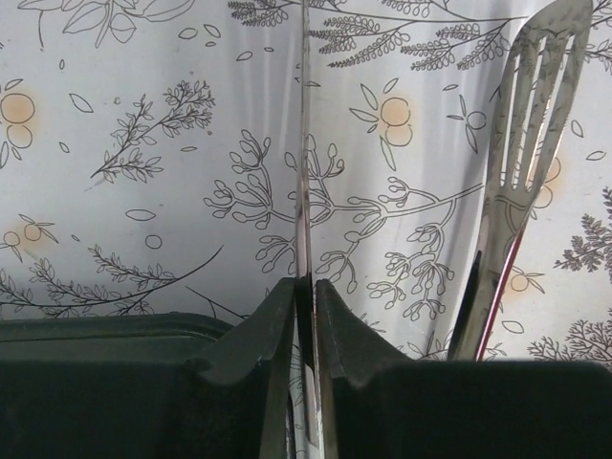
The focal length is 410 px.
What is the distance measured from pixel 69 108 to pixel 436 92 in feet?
0.442

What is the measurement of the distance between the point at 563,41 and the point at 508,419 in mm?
155

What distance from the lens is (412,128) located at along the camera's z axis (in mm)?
148

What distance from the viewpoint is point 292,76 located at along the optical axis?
14.8 centimetres

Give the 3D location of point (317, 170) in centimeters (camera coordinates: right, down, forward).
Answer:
(0.4, -2.2, 15.2)

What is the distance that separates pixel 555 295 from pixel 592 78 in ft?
0.261

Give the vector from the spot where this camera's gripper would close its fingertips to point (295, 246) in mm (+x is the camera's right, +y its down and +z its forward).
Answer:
(-4, -14, 7)

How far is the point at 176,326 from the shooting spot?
0.455 ft

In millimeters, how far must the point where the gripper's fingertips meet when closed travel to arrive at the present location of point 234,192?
44

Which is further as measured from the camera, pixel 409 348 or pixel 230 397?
pixel 409 348

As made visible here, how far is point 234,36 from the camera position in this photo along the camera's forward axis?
14.6cm

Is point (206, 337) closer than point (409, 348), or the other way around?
point (206, 337)

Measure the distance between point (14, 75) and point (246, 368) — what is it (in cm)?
14.9

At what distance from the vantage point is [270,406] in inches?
3.12

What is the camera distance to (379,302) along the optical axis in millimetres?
158

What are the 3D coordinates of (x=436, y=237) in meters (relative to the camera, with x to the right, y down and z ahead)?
(0.049, 0.003, 0.153)

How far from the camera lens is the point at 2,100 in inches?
6.05

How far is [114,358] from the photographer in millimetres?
143

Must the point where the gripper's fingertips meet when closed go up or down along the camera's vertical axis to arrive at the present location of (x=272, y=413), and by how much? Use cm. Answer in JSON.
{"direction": "down", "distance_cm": 1.7}

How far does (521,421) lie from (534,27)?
0.153 metres

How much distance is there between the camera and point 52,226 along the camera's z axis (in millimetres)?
160

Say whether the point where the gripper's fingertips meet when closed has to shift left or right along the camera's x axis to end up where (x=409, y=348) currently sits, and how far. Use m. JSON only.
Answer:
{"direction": "right", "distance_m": 0.041}

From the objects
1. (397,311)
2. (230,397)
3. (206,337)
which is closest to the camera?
(230,397)

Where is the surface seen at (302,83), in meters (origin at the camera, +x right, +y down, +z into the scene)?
(-0.001, -0.052, 0.148)

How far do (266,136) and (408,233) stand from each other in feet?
0.210

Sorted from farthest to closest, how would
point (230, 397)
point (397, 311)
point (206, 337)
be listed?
point (397, 311)
point (206, 337)
point (230, 397)

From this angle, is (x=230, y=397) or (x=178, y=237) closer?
(x=230, y=397)
